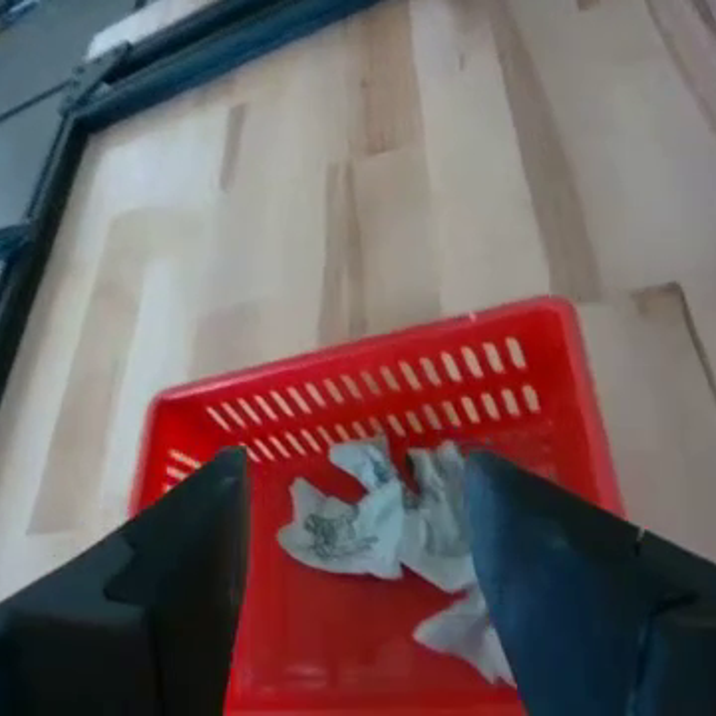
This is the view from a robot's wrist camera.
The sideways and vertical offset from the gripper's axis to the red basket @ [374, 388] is 1.5 centimeters to the right and 2.9 centimeters down.
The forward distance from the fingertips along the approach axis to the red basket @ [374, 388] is 11.2 centimeters.
